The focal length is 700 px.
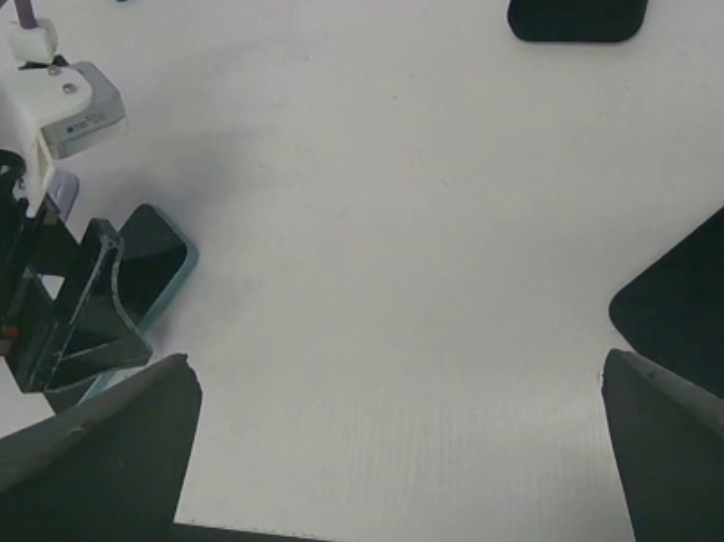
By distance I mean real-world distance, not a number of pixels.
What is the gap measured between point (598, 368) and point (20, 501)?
30.0cm

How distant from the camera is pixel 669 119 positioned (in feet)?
1.156

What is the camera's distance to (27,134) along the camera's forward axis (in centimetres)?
33.9

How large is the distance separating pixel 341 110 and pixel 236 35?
122 mm

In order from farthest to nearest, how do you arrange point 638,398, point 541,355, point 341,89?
point 341,89 → point 541,355 → point 638,398

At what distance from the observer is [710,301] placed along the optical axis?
0.313 m

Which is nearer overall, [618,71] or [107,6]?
[618,71]

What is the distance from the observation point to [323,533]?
14.96 inches

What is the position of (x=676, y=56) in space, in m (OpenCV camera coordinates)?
(0.167, -0.115, 0.359)

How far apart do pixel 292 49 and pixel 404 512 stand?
1.034 ft

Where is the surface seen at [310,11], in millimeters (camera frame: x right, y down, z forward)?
(-35, -182, 491)

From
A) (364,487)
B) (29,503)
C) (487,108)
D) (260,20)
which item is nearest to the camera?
(29,503)

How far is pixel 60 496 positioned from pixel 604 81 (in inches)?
14.08

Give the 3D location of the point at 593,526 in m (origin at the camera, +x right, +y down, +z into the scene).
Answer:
(0.111, 0.122, 0.323)

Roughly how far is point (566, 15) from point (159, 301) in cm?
31.1

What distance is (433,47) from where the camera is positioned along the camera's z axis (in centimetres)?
43.4

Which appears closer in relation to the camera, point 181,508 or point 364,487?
point 364,487

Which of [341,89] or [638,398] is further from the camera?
[341,89]

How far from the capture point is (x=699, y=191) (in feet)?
1.101

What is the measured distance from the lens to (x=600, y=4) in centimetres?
38.2

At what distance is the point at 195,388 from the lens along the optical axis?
150mm

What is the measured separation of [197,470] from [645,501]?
1.148ft

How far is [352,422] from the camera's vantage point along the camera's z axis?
1.281 ft
